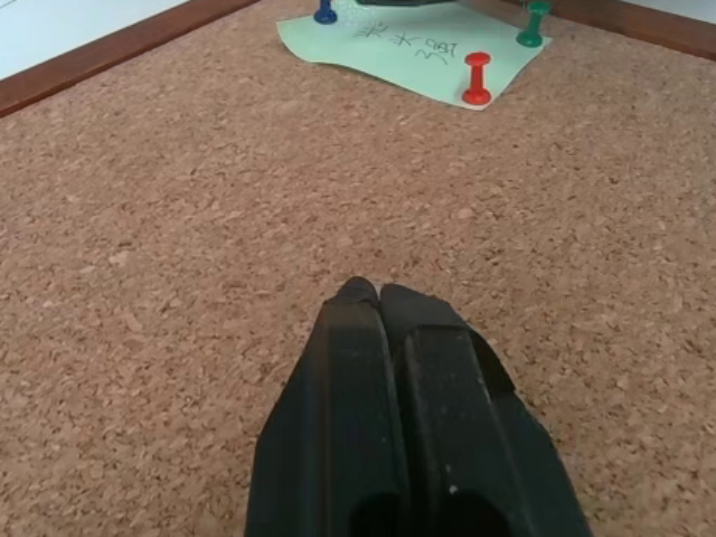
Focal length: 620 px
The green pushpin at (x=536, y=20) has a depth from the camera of 184 mm.
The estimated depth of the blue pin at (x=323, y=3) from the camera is 203 mm.
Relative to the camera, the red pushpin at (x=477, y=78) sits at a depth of 162 mm.
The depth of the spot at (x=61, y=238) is 133 mm.
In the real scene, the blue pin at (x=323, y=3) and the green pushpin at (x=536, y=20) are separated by 70 mm, point to point.
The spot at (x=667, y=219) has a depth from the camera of 132 mm.
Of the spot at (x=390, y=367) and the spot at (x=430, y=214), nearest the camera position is the spot at (x=390, y=367).
